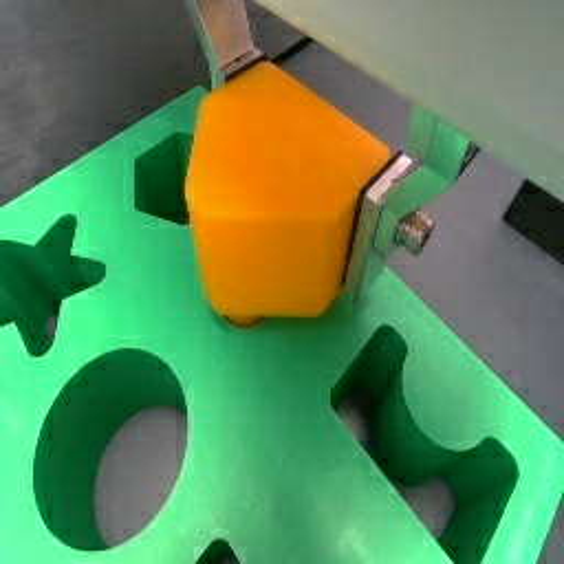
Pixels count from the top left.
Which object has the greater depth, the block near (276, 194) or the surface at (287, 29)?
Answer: The surface at (287, 29)
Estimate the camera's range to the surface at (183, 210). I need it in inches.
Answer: About 8.8 inches
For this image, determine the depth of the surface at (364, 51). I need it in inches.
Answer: About 2.6 inches
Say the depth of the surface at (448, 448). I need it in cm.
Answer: About 12.6 centimeters
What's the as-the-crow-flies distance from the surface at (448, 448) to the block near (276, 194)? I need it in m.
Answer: About 0.094 meters
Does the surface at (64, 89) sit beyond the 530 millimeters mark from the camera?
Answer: No
